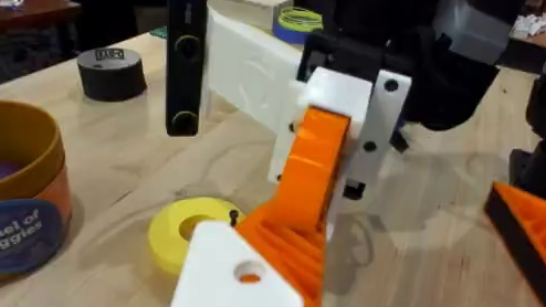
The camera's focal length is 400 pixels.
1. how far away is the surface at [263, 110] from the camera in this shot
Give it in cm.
~28.7 centimetres
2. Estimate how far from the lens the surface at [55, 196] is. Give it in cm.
~33.3 centimetres
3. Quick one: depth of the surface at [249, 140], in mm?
~537 millimetres
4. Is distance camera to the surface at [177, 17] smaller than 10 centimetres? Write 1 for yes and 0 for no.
0
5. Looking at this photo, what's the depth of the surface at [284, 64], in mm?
~262 millimetres
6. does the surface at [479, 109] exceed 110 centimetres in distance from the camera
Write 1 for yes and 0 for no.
0
